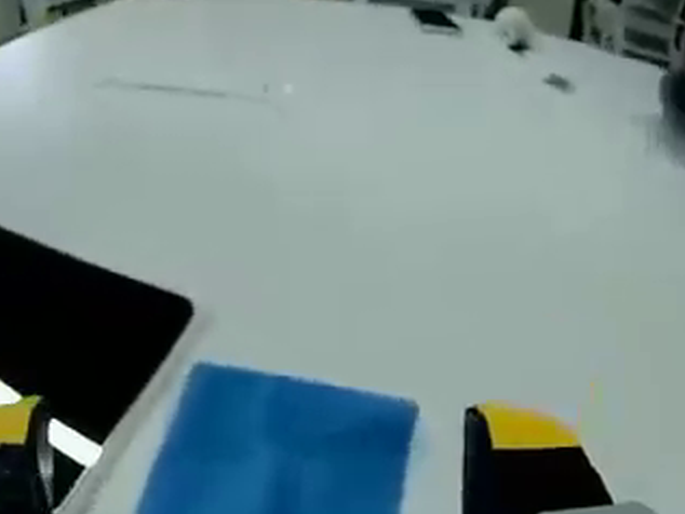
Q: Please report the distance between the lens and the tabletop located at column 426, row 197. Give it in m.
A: 0.362
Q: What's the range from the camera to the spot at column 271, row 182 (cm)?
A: 36.2
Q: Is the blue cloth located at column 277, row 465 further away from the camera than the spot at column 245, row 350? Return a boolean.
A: false
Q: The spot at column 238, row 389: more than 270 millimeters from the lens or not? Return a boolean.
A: false
